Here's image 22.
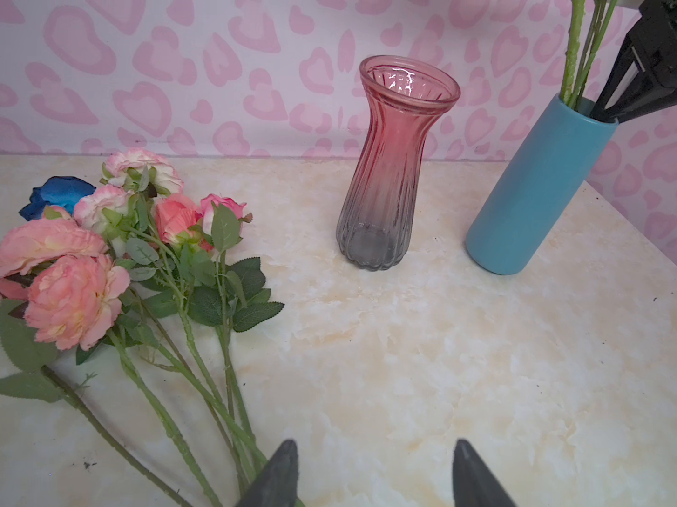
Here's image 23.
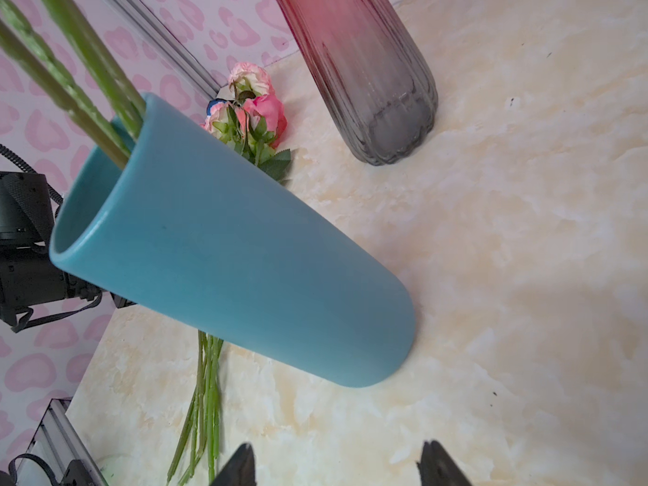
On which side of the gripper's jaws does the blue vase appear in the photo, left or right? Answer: left
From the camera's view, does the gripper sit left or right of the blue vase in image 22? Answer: left
